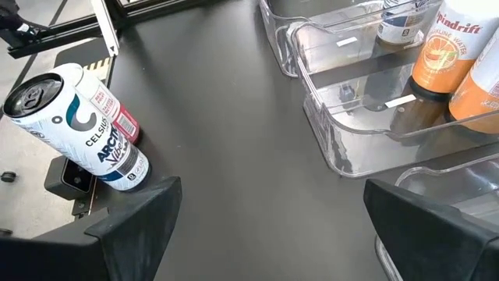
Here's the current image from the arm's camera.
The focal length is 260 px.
1. Reading this image like a line of English text, which would you reach first, the white can seen at (47, 108) or the orange-sided soda can seen at (465, 24)?
The white can.
2. In the camera image, which way does the gripper travel when it goes straight from the white can seen at (47, 108) over to the orange-sided soda can seen at (465, 24): right or left?
Right.
